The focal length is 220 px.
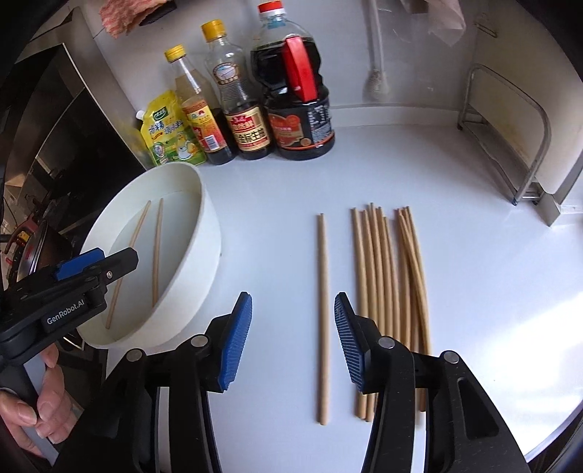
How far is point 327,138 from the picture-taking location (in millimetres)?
321

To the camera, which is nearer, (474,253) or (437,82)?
(474,253)

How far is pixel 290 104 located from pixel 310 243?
0.193m

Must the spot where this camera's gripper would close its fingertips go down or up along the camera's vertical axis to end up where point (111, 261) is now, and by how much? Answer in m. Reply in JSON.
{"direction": "up", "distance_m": 0.027}

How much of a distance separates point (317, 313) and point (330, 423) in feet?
0.381

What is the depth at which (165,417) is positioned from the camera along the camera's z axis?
18.3 cm

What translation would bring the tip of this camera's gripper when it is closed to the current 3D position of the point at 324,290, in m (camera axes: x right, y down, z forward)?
(0.033, 0.008, 0.102)

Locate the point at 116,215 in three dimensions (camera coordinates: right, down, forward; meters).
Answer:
(-0.330, -0.060, 0.321)

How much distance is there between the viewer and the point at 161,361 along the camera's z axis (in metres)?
0.068

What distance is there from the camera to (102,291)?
0.110 m

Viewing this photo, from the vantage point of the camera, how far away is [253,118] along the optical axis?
1.002ft

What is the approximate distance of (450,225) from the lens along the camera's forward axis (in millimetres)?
234

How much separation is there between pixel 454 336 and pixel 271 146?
39.1 cm

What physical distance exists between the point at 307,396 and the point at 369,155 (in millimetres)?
343

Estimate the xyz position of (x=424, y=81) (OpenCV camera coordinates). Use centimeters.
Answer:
(24.3, -30.8, 27.4)

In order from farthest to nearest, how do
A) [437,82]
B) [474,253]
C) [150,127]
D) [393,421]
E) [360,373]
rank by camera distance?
[150,127], [437,82], [474,253], [360,373], [393,421]

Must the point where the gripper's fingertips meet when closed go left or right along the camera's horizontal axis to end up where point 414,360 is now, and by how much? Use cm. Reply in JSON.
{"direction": "right", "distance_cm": 4.1}

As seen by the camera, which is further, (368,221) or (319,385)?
(368,221)

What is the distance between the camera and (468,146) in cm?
29.8

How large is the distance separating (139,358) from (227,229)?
258mm

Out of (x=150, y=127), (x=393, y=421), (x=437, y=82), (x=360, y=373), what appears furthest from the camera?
(x=150, y=127)

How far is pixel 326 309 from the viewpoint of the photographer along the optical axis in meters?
0.220

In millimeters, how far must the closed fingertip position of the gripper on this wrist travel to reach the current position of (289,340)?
101

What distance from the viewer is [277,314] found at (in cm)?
23.0

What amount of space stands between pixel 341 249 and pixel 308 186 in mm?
114

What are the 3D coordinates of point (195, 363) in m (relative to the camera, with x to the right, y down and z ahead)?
(-0.033, 0.039, 0.064)
